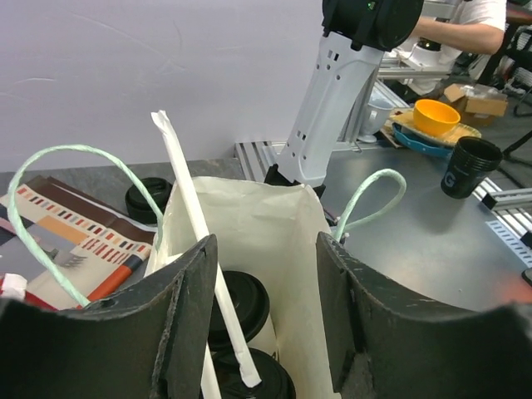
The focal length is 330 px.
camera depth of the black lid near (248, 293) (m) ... 0.327
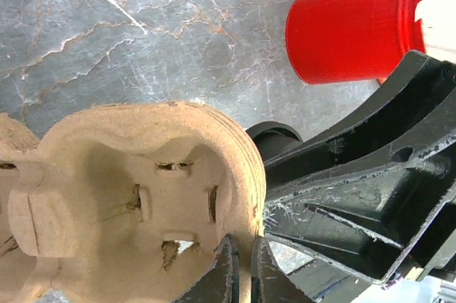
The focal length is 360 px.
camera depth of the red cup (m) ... 0.349
